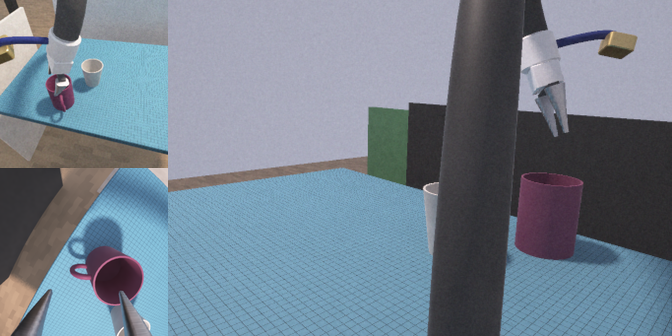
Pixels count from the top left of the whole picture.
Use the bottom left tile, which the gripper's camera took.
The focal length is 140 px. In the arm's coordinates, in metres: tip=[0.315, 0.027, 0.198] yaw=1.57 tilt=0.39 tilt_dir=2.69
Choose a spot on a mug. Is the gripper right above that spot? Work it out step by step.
Mug: pixel (111, 274)
Where the gripper would land: (77, 257)
Gap right in the picture ≈ 0.081 m
Gap up in the picture ≈ -0.045 m
Picture right, in the arm's axes = (cos(yaw), sin(yaw)) = (cos(1.57), sin(1.57)) = (0.001, 1.000)
Picture up, in the arm's axes = (-sin(yaw), cos(yaw)) = (-1.000, 0.001)
Move = gap right × picture right + gap up × picture up = 0.081 × (0.001, 1.000) + (-0.045) × (-1.000, 0.001) = (0.045, 0.081) m
Target = tip + move = (0.315, 0.027) + (0.045, 0.081) = (0.360, 0.108) m
Distance to move = √(0.045² + 0.081²) = 0.093 m
Lined up (within 0.02 m)? 0.093 ≥ 0.02, so no
